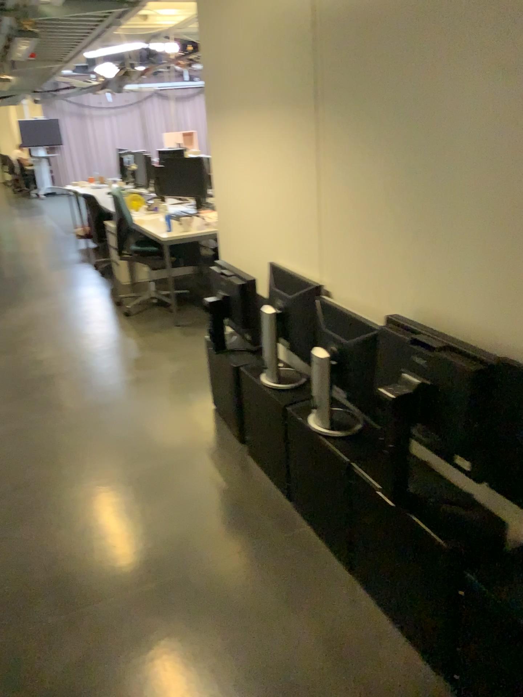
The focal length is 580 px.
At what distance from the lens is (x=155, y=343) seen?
4.37 m

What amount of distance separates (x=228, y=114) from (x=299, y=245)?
80cm

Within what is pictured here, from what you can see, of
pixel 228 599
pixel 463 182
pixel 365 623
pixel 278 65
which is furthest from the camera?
pixel 278 65

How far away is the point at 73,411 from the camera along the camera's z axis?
3383mm

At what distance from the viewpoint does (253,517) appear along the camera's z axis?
2.38m

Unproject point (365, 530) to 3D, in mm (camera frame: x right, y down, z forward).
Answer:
(340, 617, 1884)

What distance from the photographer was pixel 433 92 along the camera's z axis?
4.83 feet

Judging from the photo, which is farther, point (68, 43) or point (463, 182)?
point (68, 43)

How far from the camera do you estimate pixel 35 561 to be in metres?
2.21

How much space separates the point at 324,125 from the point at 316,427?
1056 millimetres

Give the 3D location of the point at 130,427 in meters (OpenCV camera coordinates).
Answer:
(-0.70, 0.47, 3.15)

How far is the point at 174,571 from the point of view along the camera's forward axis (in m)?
2.11

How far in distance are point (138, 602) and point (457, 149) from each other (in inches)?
67.9

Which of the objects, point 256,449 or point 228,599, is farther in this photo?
point 256,449

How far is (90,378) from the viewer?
381cm

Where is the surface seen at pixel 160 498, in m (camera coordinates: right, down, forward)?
(-0.44, 0.69, 2.54)

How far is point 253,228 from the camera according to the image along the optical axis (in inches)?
104

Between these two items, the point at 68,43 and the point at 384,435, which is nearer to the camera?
the point at 384,435

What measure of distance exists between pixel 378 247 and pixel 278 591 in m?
1.21

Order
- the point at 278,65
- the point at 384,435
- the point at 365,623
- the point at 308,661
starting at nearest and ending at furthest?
the point at 384,435 → the point at 308,661 → the point at 365,623 → the point at 278,65

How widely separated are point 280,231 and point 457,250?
102 centimetres

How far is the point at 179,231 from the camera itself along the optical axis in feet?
16.0

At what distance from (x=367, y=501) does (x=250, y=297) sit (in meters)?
1.11
